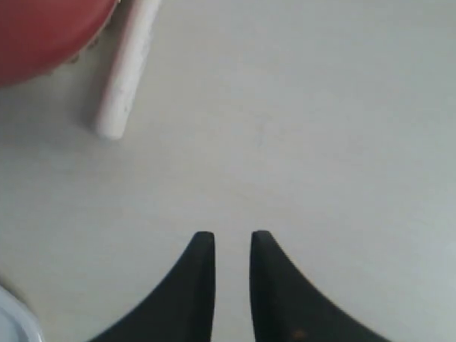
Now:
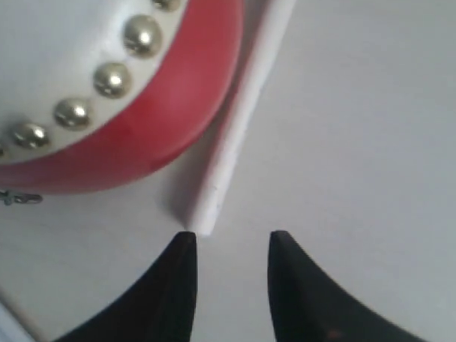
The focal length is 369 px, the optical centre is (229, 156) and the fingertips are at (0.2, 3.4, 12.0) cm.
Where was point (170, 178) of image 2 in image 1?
[77, 81]
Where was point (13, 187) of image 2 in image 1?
out of view
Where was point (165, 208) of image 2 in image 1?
[72, 114]
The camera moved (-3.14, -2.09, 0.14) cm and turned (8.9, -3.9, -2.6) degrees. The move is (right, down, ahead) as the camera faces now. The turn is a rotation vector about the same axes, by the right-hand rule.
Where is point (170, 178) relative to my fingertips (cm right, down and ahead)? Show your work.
Match in image 1: (77, 81)
Lens distortion: small
With the camera's turn undone = (77, 81) rotated by (-8.9, 3.9, 2.6) degrees = (110, 135)
Disparity in x = 110 − 170 = -60 px
Pixels from centre = 110 − 229 = -119 px
Depth = (focal length × move right − pixels from centre × move ahead) ÷ disparity = (369 × (-3.14) − (-119) × 0.14) ÷ (-60) = (-1158.66 − (-16.66)) ÷ (-60) = -1142 ÷ (-60) = 19.0 cm
Right of the camera = (x − centre x) × depth ÷ focal length = (170 − 229) × 19.0 ÷ 369 = -3.0 cm
Down from the camera = (y − centre y) × depth ÷ focal length = (178 − 156) × 19.0 ÷ 369 = 1.1 cm
Offset = (right, down, depth) − fingertips = (-3.0, 1.1, 19.0) − (0.2, 3.4, 12.0) = (-3.2, -2.3, 7.0) cm
Between the fingers? no
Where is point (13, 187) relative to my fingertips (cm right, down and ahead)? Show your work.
Match in image 1: out of view, so can't triangulate
Depth ≈ 11.0 cm
Right of the camera = (x − centre x) × depth ÷ focal length = (13 − 229) × 11.0 ÷ 369 = -6.4 cm
Down from the camera = (y − centre y) × depth ÷ focal length = (187 − 156) × 11.0 ÷ 369 = 0.9 cm
Offset = (right, down, depth) − fingertips = (-6.4, 0.9, 11.0) − (0.2, 3.4, 12.0) = (-6.6, -2.5, -1.0) cm
Between the fingers? no
